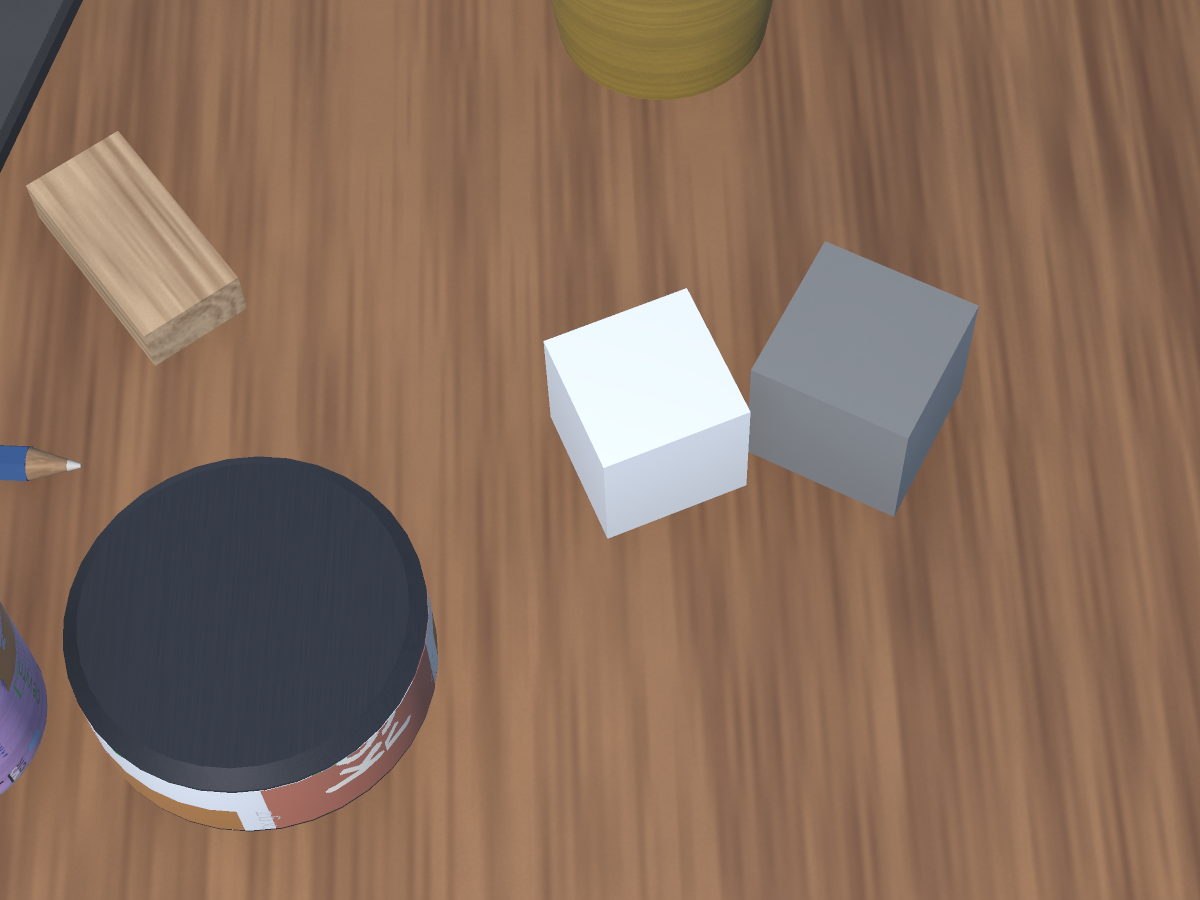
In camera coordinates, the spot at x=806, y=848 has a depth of 55.7 cm.
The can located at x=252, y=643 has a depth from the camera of 54.8 cm.
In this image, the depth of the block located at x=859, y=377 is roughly 56.9 cm.
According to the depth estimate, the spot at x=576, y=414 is 57.3 cm from the camera.
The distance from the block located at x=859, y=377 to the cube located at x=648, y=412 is 5.1 cm.
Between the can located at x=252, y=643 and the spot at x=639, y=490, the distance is 10.1 cm.
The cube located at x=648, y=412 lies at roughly 57.0 cm from the camera.
